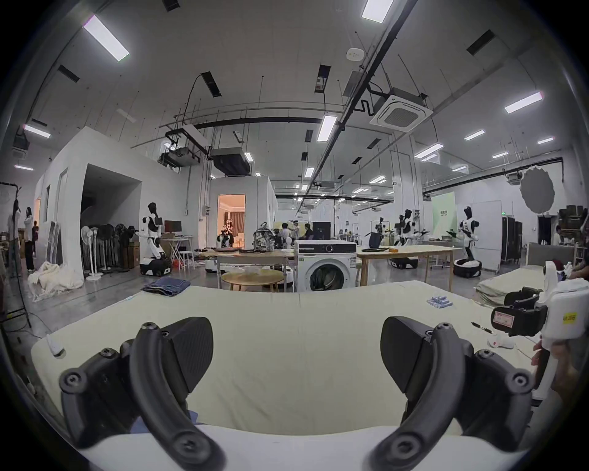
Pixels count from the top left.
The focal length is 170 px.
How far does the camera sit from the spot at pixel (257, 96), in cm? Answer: 437.9 cm.
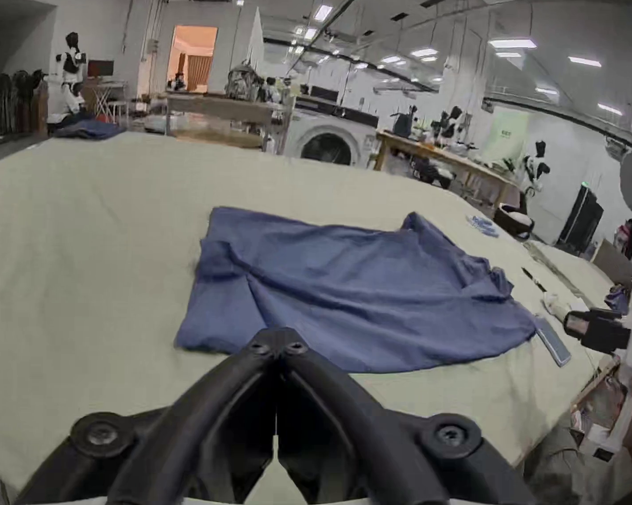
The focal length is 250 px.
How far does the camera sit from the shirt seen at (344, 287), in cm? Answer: 39.3 cm.
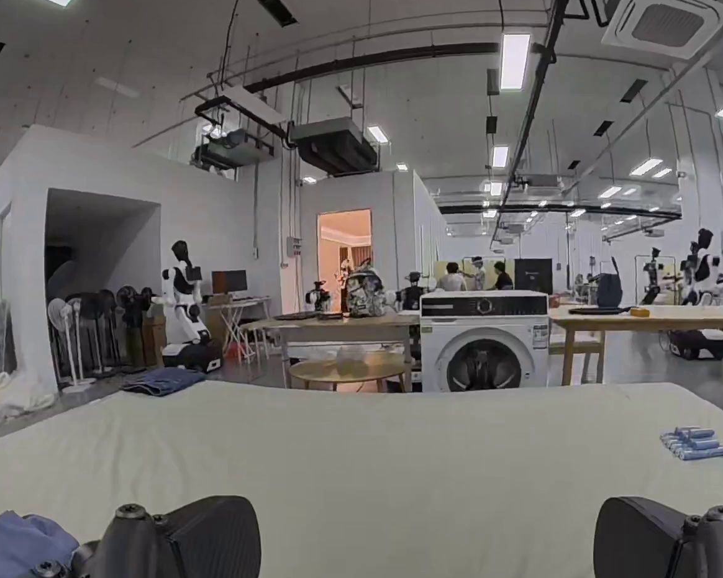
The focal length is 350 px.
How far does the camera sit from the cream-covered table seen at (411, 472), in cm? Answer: 59.4 cm.
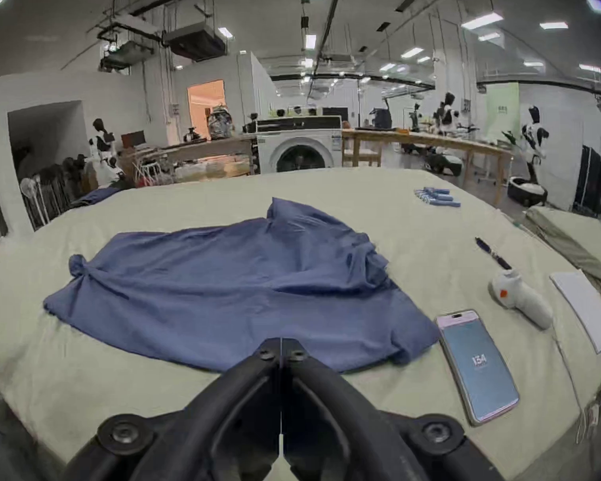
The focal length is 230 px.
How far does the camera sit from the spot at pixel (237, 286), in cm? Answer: 33.6 cm.
